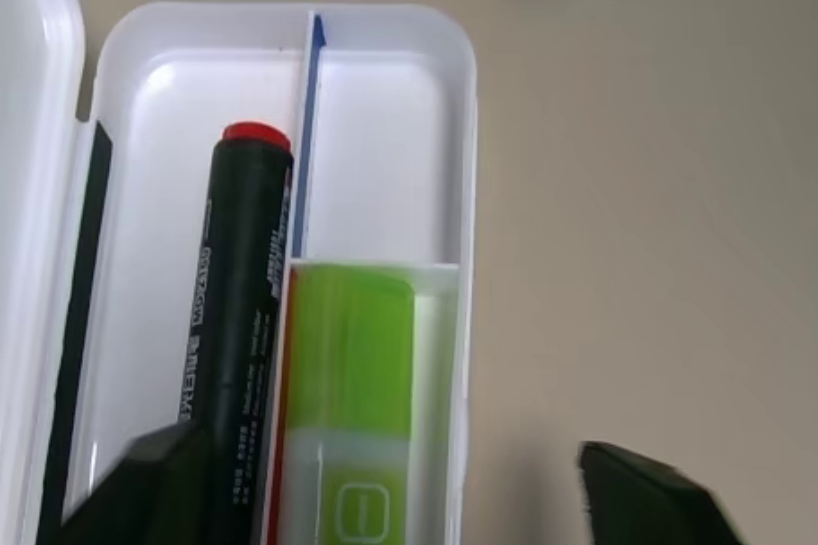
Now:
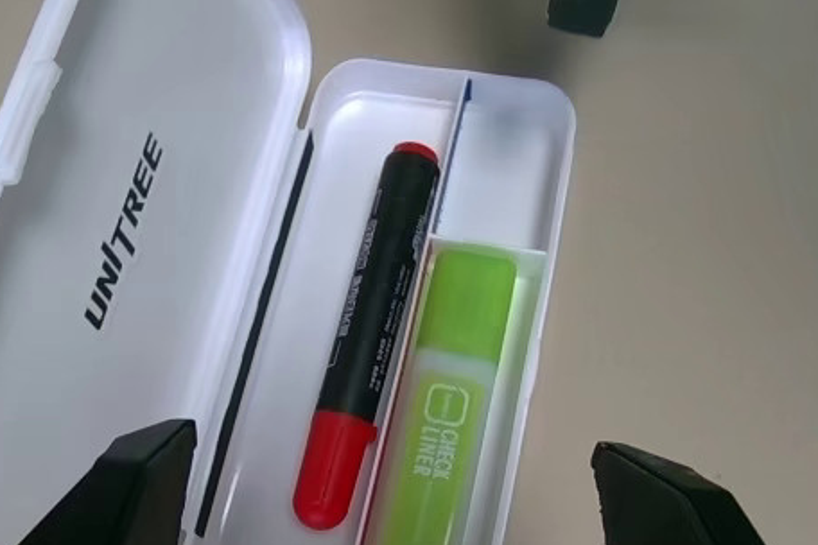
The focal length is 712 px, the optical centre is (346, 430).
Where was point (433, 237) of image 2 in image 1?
[294, 262]
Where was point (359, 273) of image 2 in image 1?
[196, 332]
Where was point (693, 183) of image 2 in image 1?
[643, 128]
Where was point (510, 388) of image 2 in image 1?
[435, 460]
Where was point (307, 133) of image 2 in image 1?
[94, 127]
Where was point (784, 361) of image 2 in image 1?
[793, 363]
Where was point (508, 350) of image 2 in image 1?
[425, 408]
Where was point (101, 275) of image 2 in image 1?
out of view
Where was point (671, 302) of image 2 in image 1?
[636, 301]
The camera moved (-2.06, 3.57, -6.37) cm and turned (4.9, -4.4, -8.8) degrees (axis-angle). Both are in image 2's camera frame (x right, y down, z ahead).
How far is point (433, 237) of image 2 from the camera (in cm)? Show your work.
In image 1: (294, 262)
Lens distortion: small
Without the rotation = (294, 262) rotated by (-4.9, 4.4, 8.8) degrees = (370, 323)
Parallax in y = 323 - 237 = 86 px
Pixels from centre = 323 - 430 = -107 px
Depth = (focal length * move down - pixels from centre * move ahead) / parallax = (712 * 3.57 - (-107) * (-6.37)) / 86 = (2541.84 - 681.59) / 86 = 1860.25 / 86 = 21.6 cm
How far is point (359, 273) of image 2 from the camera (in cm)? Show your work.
In image 1: (196, 332)
Lens distortion: small
Without the rotation = (196, 332) rotated by (-4.9, 4.4, 8.8) degrees = (265, 377)
Parallax in y = 377 - 273 = 104 px
Pixels from centre = 377 - 430 = -53 px
Depth = (focal length * move down - pixels from centre * move ahead) / parallax = (712 * 3.57 - (-53) * (-6.37)) / 104 = (2541.84 - 337.61) / 104 = 2204.23 / 104 = 21.2 cm
